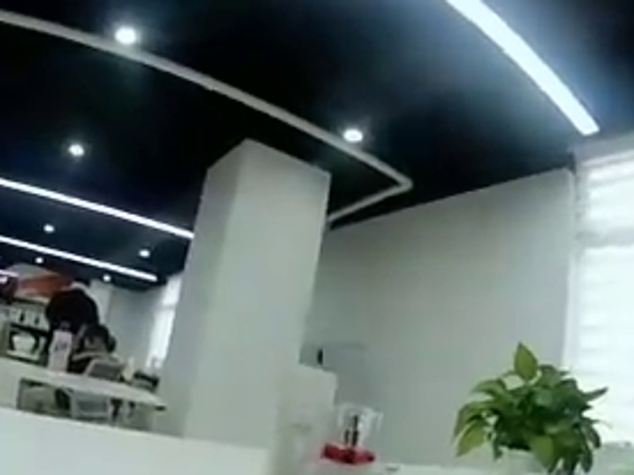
Checking: how far is the point at (x=459, y=289) from my camera right now? Tell me briefly.
Approximately 10.3 ft.

Between the white wall at pixel (x=455, y=310) and the point at (x=72, y=199), which is at greater depth? Tell me briefly.
Looks like the point at (x=72, y=199).

Where in the image can you see the square white column?
(x=240, y=300)

is there a green potted plant here
Write 1 for yes and 0 for no.
1

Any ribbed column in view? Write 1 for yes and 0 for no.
0

